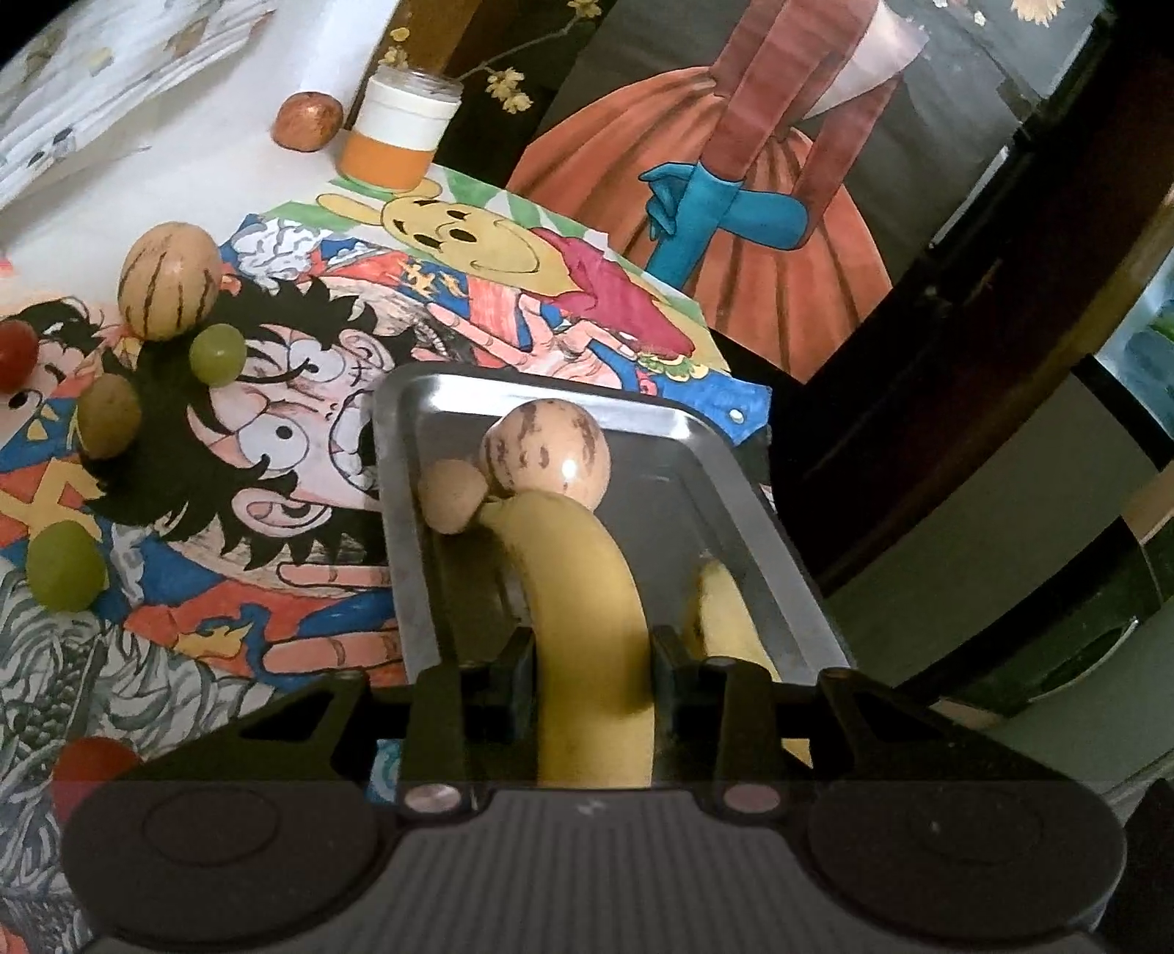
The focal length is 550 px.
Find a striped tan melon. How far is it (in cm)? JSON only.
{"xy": [547, 459], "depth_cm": 18.9}
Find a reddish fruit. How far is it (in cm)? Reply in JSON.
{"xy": [309, 122], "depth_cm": 34.4}
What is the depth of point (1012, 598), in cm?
54.5
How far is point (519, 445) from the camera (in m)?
0.189
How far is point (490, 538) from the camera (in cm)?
20.6
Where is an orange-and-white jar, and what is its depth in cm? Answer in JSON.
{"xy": [400, 122], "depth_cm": 33.6}
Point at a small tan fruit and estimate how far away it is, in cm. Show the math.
Pixel: (452, 496)
Edge pixels: (452, 459), (452, 534)
Span in the image = 534 − 459 = 75 px
Physical span ≈ 2.7 cm
Depth = focal length × physical span ÷ span in the image = 550 × 2.7 ÷ 75 = 19.8 cm
